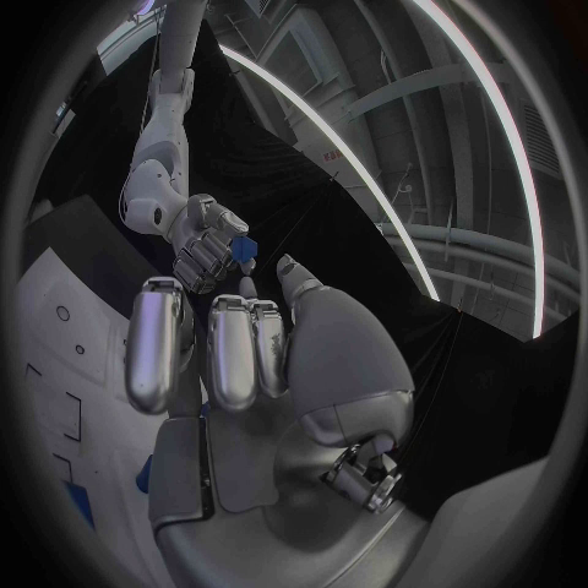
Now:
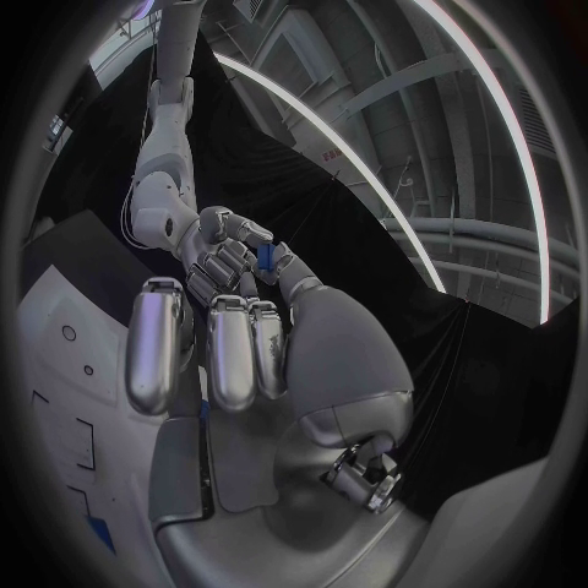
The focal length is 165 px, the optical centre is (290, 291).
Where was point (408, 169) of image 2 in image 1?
[408, 176]
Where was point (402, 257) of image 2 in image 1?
[397, 263]
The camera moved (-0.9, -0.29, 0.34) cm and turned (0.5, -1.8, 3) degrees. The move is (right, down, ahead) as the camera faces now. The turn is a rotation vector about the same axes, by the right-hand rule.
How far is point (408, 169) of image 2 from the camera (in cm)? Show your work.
Match in image 1: (408, 176)
Lens distortion: too large to triangulate
Depth by eye ≈ 158.3 cm
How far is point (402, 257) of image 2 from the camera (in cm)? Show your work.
Match in image 1: (397, 263)
Lens distortion: too large to triangulate
Depth by eye ≈ 96.7 cm
